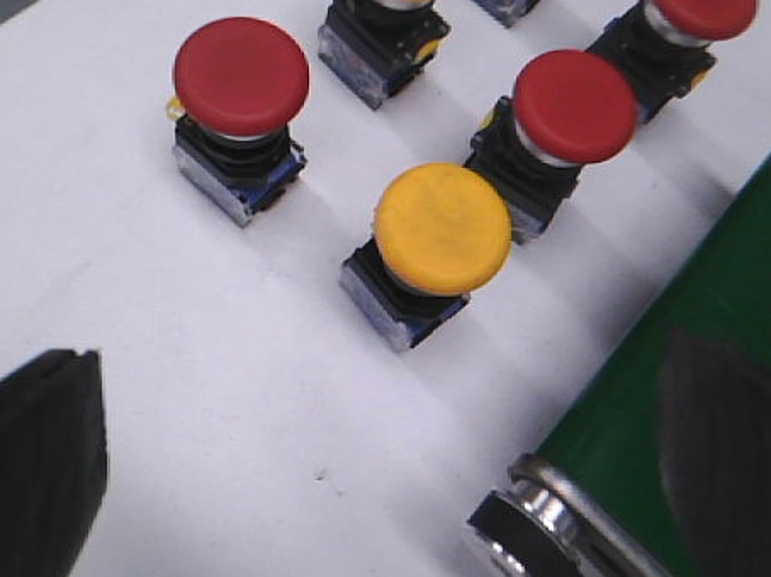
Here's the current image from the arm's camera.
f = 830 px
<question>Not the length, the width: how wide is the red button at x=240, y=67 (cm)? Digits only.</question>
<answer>3.7</answer>
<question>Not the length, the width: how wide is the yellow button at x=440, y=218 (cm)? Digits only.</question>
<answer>3.8</answer>
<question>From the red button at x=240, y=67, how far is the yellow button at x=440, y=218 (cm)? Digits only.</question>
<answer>7.1</answer>
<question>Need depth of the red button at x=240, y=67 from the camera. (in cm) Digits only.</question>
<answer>23.5</answer>
